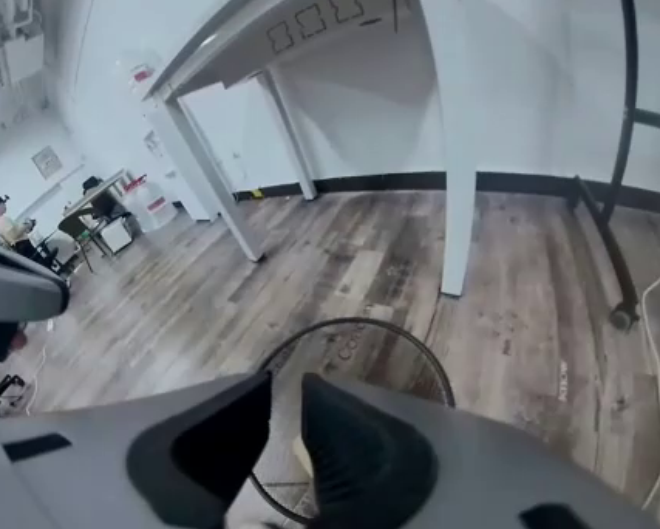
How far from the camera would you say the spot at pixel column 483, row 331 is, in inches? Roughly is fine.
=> Somewhere near 19 in.
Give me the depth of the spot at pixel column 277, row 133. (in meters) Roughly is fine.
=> 1.10 m or so.
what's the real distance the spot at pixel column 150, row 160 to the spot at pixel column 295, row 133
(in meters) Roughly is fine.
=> Straight line: 1.85 m.
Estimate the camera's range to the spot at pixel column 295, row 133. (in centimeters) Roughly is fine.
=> Estimated at 106 cm.
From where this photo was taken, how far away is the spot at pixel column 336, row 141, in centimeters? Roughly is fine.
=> Approximately 101 cm.
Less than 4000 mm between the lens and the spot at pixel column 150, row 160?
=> Yes
